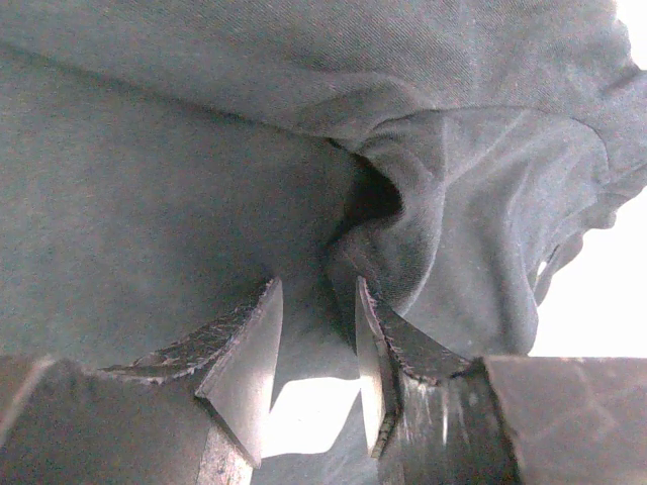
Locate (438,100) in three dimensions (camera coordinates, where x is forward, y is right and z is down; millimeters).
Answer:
(142, 38, -50)

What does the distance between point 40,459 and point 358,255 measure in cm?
11.9

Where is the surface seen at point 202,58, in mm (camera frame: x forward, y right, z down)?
(101, -33, -47)

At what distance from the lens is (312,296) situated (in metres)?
0.167

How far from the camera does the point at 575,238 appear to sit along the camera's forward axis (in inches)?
10.76

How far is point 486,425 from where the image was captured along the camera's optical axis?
0.034 metres

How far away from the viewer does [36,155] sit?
95 millimetres

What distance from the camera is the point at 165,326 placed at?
0.445 feet

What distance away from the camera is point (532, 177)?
0.199 m

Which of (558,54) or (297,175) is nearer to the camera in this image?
(297,175)

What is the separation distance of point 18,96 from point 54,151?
0.044 ft

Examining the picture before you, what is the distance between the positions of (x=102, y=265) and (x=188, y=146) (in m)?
0.043

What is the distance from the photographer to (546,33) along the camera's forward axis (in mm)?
158

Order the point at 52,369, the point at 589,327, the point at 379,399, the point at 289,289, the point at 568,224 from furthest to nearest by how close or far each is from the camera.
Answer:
the point at 589,327, the point at 568,224, the point at 289,289, the point at 379,399, the point at 52,369

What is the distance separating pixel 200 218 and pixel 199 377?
69 millimetres

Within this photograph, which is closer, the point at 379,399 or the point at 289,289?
the point at 379,399

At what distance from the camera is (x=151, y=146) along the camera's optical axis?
0.354 ft
